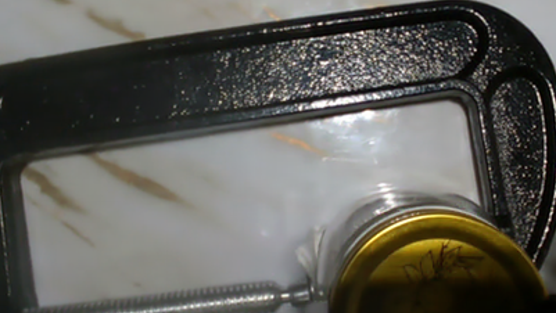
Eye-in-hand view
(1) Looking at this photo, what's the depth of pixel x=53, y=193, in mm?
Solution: 315 millimeters
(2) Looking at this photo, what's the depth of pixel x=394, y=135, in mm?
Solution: 302 millimeters
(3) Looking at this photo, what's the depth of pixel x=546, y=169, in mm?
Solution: 283 millimeters
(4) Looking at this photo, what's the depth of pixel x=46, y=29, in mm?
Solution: 318 millimeters
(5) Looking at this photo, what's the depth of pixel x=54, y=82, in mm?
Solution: 303 millimeters
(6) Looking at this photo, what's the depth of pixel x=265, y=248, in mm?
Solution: 306 millimeters
